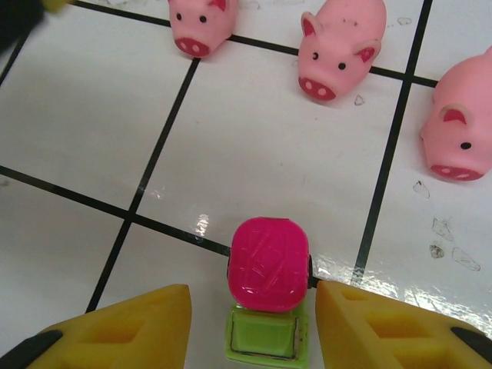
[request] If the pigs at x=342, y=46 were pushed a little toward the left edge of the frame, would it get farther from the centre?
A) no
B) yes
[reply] A
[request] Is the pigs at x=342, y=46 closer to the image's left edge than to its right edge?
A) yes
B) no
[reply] B
